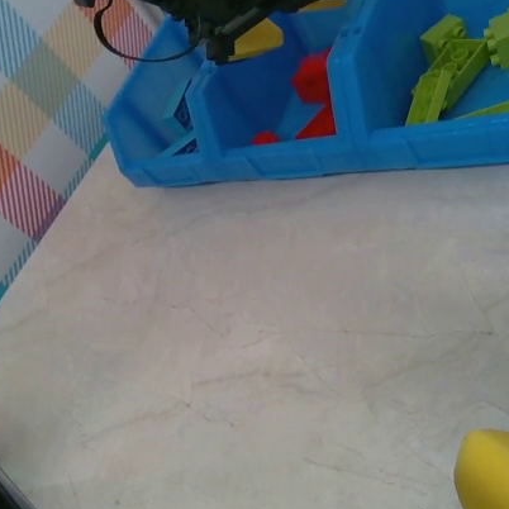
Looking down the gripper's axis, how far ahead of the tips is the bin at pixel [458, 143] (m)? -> Approximately 0.293 m
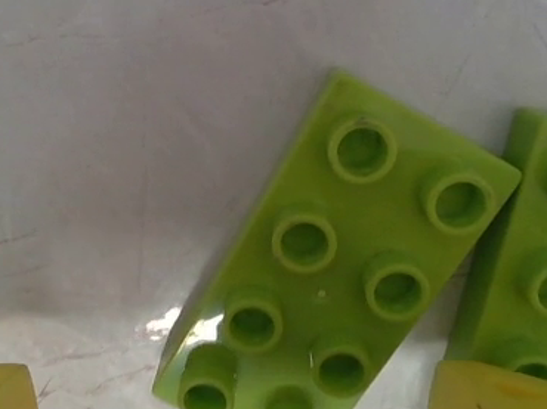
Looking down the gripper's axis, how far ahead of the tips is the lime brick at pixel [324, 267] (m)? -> Approximately 0.008 m
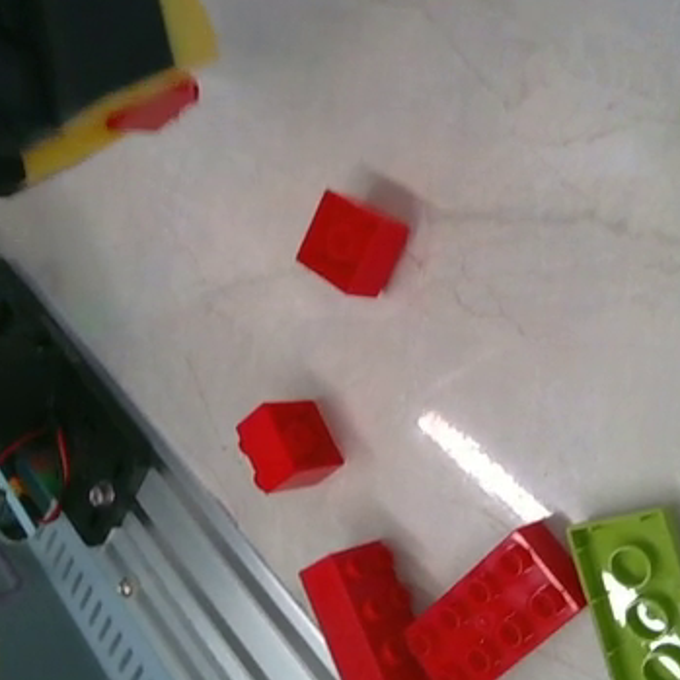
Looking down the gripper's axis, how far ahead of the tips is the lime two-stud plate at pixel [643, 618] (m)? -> Approximately 0.105 m
